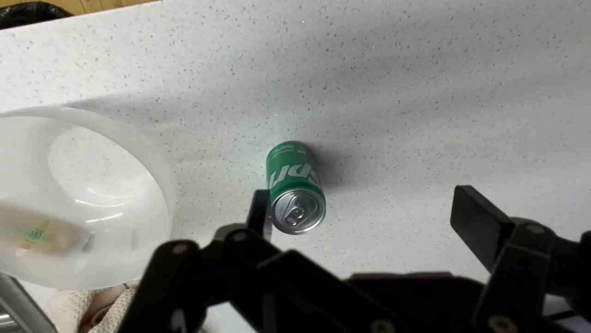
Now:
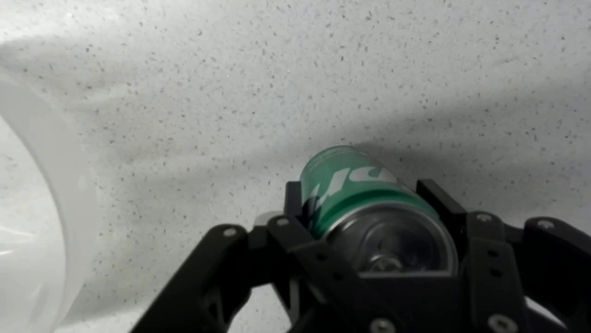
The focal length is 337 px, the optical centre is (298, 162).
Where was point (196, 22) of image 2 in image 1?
[223, 87]
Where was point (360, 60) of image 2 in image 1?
[319, 110]
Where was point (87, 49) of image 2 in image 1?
[157, 100]
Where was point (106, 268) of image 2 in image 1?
[162, 220]
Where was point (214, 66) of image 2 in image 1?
[233, 111]
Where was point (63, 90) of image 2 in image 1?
[140, 122]
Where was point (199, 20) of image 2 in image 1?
[225, 86]
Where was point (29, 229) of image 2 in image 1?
[117, 198]
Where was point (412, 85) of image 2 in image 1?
[349, 124]
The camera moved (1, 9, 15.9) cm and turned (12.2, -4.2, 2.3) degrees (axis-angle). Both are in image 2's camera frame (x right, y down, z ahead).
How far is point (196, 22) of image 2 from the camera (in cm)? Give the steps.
In image 1: (223, 87)
Lens distortion: small
Without the rotation = (223, 87) rotated by (-12.2, 4.2, -2.3) degrees = (249, 163)
Shift in y = 163 - 22 = 141 px
Pixels from centre = 163 - 162 = 1 px
Depth = (focal length × move down - pixels from centre × move ahead) / shift = (337 × 9 - 1 × 15.9) / 141 = (3033 - 15.9) / 141 = 3017.1 / 141 = 21.4 cm
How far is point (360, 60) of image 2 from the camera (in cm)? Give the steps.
In image 1: (319, 110)
Lens distortion: small
Without the rotation = (319, 110) rotated by (-12.2, 4.2, -2.3) degrees = (343, 181)
Shift in y = 181 - 60 = 121 px
Pixels from centre = 181 - 162 = 19 px
Depth = (focal length × move down - pixels from centre × move ahead) / shift = (337 × 9 - 19 × 15.9) / 121 = (3033 - 302.1) / 121 = 2730.9 / 121 = 22.6 cm
